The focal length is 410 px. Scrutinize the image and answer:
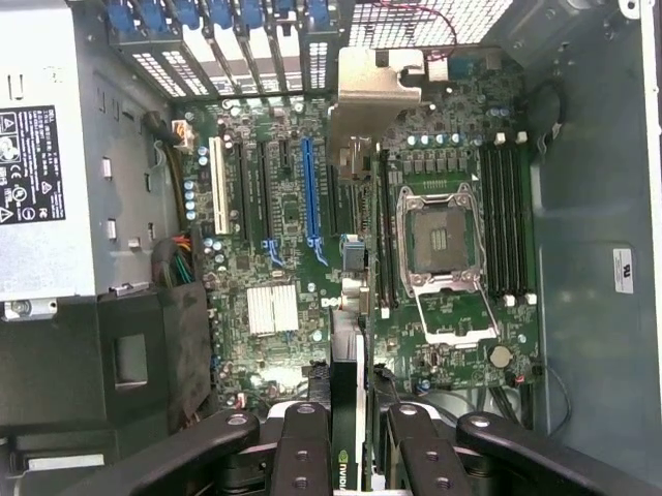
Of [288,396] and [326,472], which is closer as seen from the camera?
[326,472]

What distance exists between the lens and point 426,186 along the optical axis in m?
0.38

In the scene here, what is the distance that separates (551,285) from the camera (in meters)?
0.36

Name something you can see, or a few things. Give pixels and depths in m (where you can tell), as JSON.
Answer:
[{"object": "gpu", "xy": [348, 454]}, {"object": "open processor socket", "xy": [448, 248], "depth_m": 0.378}]

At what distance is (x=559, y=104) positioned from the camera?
32.9 cm

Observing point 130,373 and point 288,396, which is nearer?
point 130,373

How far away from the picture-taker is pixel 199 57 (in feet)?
0.95

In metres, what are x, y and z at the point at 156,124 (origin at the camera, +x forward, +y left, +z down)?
(0.308, 0.132, -0.098)

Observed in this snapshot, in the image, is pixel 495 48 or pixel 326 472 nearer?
pixel 326 472

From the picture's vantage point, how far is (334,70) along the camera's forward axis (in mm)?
331

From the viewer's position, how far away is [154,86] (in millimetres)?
328

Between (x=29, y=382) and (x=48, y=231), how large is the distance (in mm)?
85

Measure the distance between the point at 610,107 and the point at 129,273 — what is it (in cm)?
33.9

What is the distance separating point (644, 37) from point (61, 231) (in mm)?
351

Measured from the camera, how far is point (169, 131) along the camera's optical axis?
31.7 centimetres

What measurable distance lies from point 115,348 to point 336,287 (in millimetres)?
193

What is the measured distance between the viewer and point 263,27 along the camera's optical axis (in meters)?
0.26

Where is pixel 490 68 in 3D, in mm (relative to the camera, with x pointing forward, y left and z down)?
(352, -140, -161)
